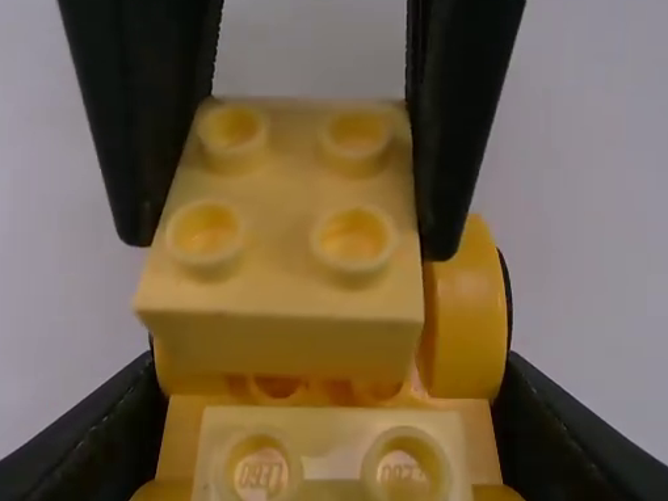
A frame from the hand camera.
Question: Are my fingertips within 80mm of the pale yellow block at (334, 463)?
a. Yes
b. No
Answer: a. Yes

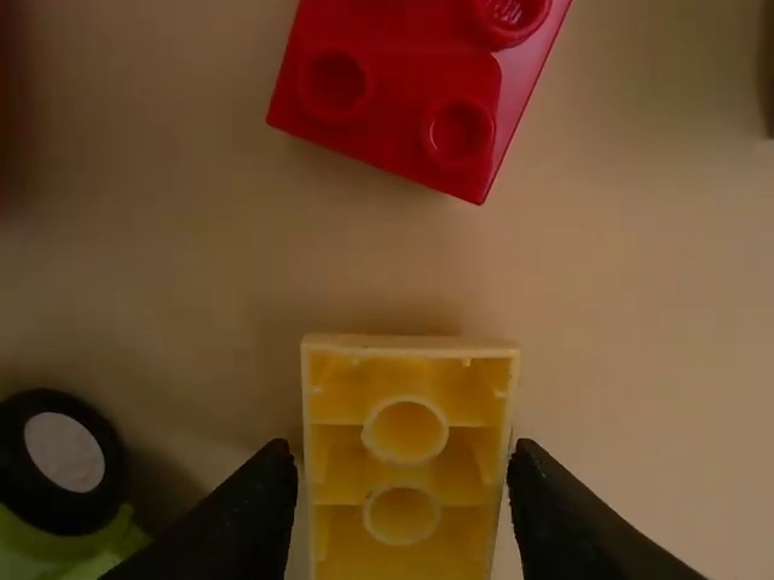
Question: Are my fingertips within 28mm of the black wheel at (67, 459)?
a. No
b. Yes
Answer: a. No

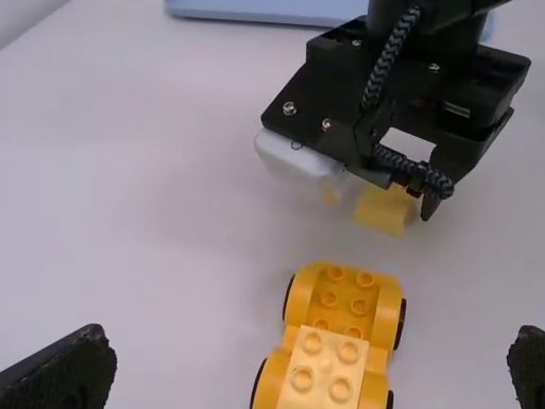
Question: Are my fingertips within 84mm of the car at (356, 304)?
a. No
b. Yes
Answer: a. No

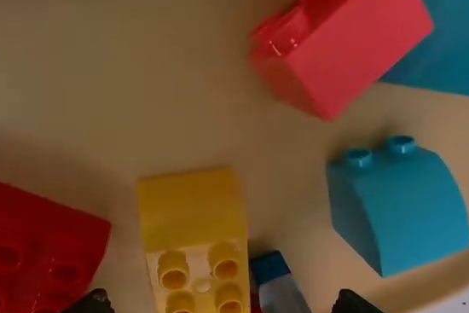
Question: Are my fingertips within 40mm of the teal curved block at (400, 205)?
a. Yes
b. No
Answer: b. No

